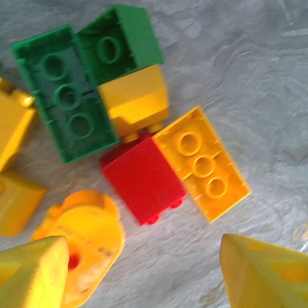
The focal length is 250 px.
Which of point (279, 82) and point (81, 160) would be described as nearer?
point (81, 160)

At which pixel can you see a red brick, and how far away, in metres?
(143,178), 0.131 metres

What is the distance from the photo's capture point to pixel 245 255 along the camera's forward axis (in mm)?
73

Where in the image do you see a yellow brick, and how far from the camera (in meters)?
(203,163), 0.151 meters

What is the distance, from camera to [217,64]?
16.5 centimetres

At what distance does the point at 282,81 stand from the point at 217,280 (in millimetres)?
150

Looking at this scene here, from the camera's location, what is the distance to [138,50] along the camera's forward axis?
0.124 meters

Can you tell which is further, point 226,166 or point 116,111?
point 226,166

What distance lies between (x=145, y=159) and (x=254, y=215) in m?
0.105

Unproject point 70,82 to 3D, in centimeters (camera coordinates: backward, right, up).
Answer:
(-12.7, -4.3, 3.7)

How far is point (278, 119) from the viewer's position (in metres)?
0.180

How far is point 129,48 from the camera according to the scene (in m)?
0.131

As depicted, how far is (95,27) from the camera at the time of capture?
0.420 feet

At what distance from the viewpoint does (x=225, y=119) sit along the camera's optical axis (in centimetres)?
17.1

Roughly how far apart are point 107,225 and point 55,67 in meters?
0.086

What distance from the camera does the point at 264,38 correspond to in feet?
0.555

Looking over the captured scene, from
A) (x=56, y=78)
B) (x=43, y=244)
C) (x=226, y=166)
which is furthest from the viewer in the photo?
(x=226, y=166)

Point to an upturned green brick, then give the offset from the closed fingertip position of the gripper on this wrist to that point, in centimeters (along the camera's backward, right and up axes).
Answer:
(63, 103), offset (-3.6, -4.3, 6.2)

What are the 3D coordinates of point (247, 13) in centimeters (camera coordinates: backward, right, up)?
(-16.4, 6.0, 9.0)

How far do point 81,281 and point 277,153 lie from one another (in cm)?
15.3
